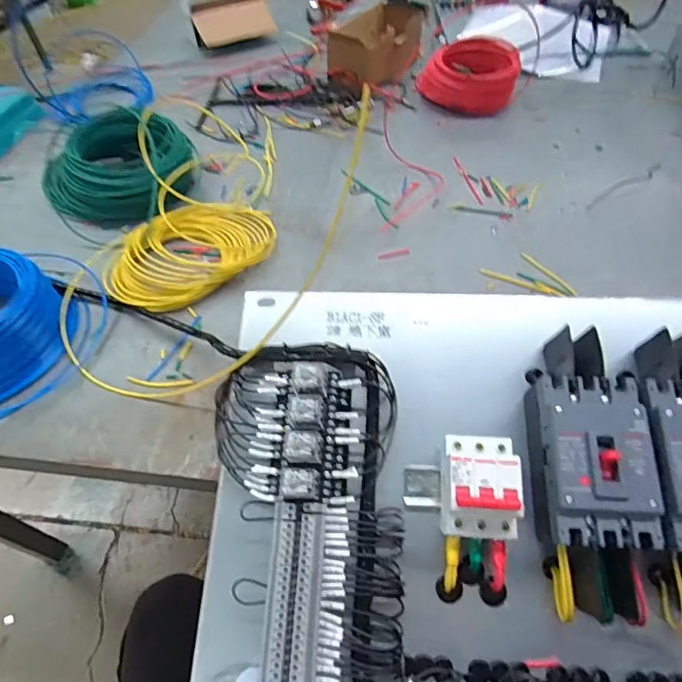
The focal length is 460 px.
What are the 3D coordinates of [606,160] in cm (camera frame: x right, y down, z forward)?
(42.5, -29.0, 74.0)

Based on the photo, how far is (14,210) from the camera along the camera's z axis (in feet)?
2.329

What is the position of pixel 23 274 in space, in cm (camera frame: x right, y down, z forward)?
(-36.9, -7.7, 53.7)

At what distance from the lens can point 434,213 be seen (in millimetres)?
688

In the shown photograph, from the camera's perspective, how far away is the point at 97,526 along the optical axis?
1.026 metres

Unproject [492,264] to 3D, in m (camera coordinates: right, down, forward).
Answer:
(0.203, -0.102, 0.617)

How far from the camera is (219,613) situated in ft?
1.287

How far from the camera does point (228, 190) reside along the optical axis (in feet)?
2.430

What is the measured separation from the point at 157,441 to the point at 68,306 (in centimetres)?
24.1

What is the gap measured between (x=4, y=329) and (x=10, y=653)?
74.6 centimetres

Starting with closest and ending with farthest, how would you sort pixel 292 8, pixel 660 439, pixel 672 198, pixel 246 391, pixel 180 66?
pixel 660 439 < pixel 246 391 < pixel 672 198 < pixel 180 66 < pixel 292 8

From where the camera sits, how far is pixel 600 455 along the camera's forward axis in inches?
13.95

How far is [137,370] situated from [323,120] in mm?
582

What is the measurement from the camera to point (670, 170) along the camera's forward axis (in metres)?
0.707

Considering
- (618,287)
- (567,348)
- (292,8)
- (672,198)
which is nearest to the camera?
(567,348)

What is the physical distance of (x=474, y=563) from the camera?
1.247 ft

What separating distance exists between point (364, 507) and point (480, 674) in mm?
154

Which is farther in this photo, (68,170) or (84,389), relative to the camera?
(68,170)

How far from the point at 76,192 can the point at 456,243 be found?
561 millimetres

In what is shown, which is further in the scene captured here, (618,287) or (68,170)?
(68,170)

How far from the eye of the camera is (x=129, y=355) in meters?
0.538

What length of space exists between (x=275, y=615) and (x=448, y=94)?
87.9 centimetres
